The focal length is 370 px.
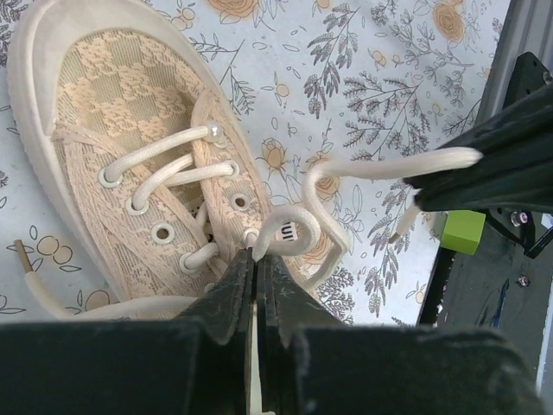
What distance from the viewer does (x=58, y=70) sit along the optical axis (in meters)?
0.144

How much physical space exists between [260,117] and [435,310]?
7.53 inches

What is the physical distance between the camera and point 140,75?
6.59 inches

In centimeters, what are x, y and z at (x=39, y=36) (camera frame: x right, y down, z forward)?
(-9.4, -6.8, 14.4)

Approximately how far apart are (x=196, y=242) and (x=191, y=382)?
0.385ft

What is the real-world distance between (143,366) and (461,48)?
0.407m

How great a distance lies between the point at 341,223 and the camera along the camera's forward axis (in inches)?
10.08

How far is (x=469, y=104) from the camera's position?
0.344 meters

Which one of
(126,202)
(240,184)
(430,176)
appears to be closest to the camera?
(430,176)

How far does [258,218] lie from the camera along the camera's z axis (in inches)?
6.43

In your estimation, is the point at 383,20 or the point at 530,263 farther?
the point at 530,263

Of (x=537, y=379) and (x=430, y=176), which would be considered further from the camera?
(x=537, y=379)

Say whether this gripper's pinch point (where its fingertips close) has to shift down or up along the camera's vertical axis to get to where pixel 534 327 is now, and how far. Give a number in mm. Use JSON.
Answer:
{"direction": "down", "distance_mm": 83}

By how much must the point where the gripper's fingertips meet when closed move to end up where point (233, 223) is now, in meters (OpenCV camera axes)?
(-0.012, -0.014, 0.007)

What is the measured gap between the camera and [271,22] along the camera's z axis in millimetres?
260

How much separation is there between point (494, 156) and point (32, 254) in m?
0.192

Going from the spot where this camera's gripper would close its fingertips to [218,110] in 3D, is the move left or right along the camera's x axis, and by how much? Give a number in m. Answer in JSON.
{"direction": "left", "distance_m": 0.021}

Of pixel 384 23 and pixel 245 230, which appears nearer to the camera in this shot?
pixel 245 230

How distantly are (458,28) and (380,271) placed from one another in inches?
10.07

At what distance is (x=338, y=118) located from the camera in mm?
272

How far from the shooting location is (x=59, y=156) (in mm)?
144

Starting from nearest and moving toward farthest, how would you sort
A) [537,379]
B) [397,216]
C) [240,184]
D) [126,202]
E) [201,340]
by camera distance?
[201,340] → [126,202] → [240,184] → [397,216] → [537,379]

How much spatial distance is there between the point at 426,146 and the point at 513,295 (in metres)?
0.147

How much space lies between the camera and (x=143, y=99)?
172mm

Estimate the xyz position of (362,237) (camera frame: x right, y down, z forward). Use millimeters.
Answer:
(60, 21, 262)

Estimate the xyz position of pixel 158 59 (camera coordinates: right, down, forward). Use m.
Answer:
(-0.053, -0.067, 0.166)

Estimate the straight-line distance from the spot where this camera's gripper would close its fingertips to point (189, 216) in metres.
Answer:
0.033
